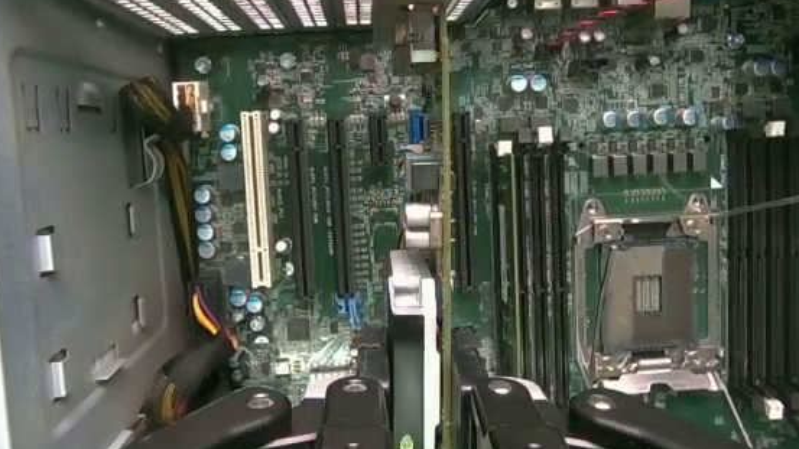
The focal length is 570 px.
> distance from camera to the empty chip socket? Reply in plain English.
The empty chip socket is at a depth of 29.6 cm.
> The green main board and the gpu: which is further from the camera? Reply in plain English.
In this photo, of the green main board and the gpu, the more distant one is the green main board.
> Before I do anything, I need to know how wide the empty chip socket is. Reply in plain English.
Width-wise, the empty chip socket comes in at 7.9 cm.
